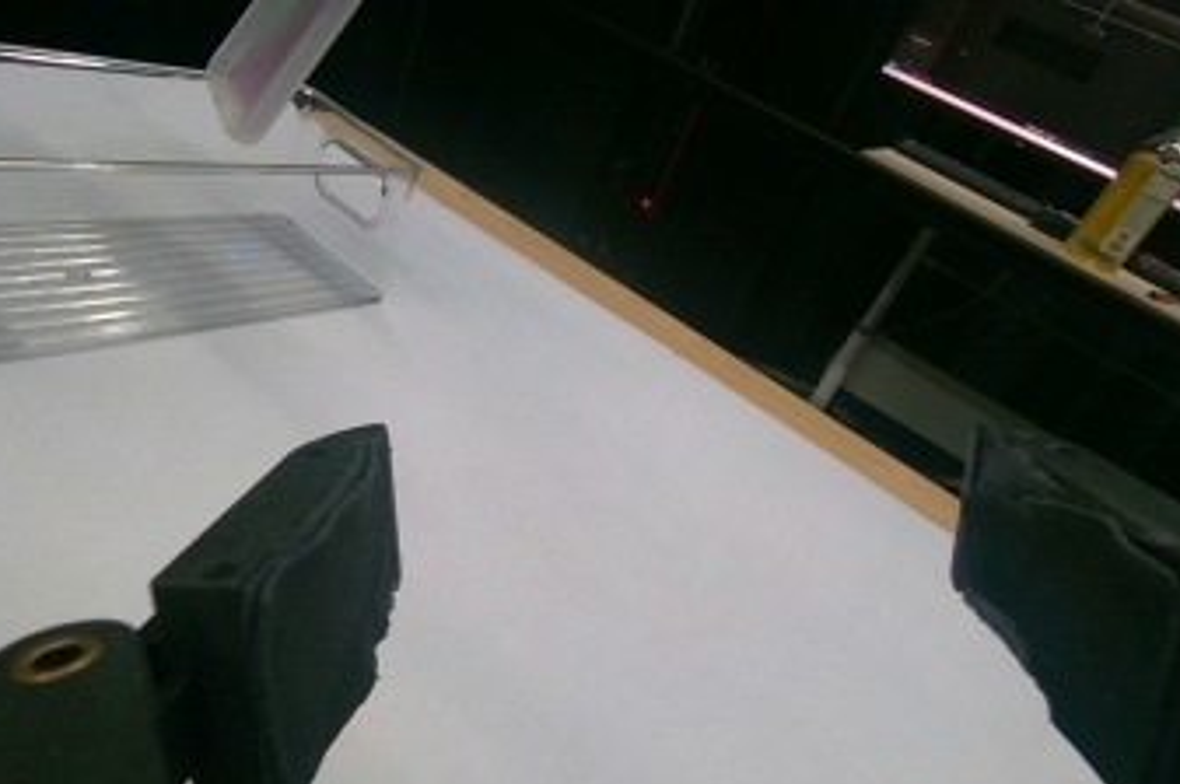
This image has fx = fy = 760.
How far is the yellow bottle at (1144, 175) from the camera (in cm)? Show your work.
Actual span: about 8.1 cm
Endpoints: (1125, 159), (1171, 197)
Apparent span = sqrt((1171 - 1125)^2 + (197 - 159)^2) = 60 px
Distance = focal length * actual span / apparent span = 760 * 8.1 / 60 = 102.6 cm
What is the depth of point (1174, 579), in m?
0.07
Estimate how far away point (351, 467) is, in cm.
8.4
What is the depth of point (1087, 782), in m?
0.30
